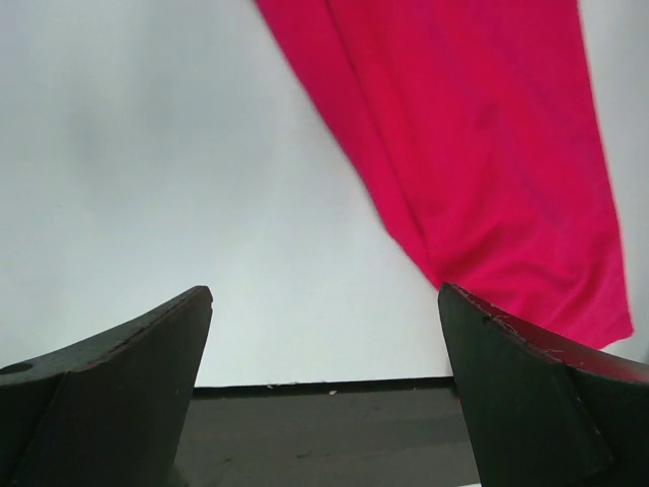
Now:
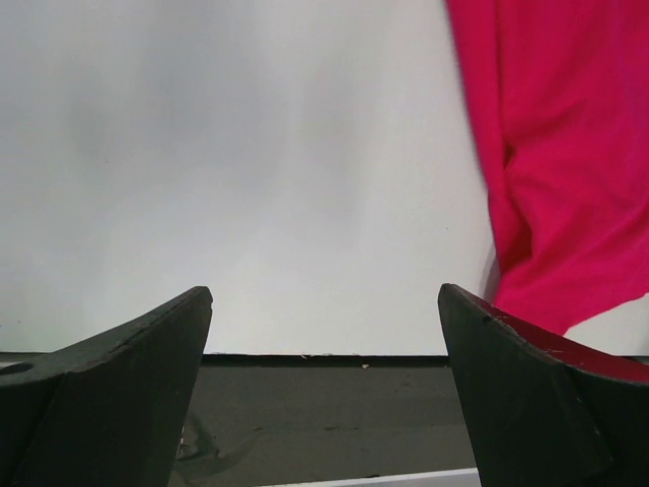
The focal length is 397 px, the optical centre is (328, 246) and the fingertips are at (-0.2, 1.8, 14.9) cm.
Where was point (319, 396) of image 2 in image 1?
[289, 424]
